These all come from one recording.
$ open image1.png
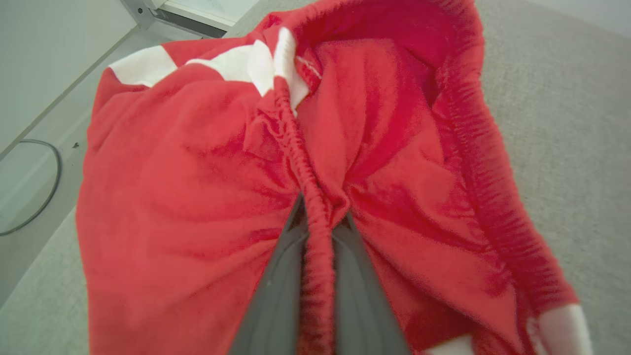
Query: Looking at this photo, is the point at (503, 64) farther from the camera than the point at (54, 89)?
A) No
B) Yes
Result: A) No
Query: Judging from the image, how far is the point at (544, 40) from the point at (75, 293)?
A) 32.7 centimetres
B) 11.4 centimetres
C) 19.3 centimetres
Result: A) 32.7 centimetres
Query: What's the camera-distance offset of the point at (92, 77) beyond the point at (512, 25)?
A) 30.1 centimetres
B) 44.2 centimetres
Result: B) 44.2 centimetres
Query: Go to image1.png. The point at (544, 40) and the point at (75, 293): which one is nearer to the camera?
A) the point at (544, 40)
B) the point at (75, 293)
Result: B) the point at (75, 293)
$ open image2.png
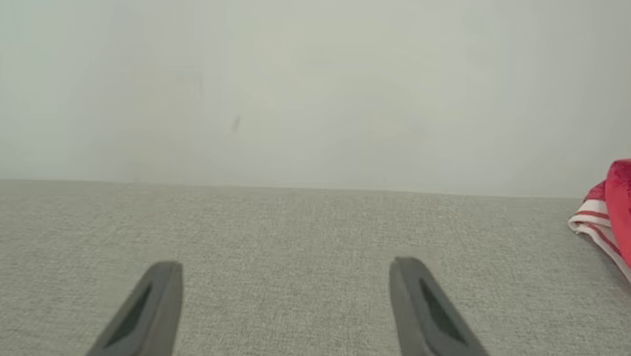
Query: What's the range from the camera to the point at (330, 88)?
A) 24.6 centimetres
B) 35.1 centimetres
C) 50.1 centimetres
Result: C) 50.1 centimetres
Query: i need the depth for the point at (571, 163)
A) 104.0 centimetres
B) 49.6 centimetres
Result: B) 49.6 centimetres
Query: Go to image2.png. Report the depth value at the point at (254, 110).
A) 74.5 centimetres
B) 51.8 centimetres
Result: B) 51.8 centimetres
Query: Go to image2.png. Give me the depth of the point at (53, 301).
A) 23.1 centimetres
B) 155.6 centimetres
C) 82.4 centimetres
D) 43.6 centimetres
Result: A) 23.1 centimetres
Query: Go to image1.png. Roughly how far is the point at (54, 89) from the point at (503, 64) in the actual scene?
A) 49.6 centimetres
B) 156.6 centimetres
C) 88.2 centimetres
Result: C) 88.2 centimetres
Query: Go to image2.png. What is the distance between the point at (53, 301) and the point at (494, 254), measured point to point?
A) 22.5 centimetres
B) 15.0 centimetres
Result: A) 22.5 centimetres
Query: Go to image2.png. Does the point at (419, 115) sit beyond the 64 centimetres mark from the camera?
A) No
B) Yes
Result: A) No
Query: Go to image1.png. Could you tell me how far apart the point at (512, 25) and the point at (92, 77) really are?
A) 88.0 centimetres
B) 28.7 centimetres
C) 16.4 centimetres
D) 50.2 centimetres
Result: A) 88.0 centimetres
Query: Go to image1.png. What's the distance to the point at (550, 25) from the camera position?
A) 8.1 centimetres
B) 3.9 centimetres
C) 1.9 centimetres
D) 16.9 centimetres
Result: D) 16.9 centimetres
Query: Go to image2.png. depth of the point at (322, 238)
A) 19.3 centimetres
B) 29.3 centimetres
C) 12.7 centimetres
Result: B) 29.3 centimetres
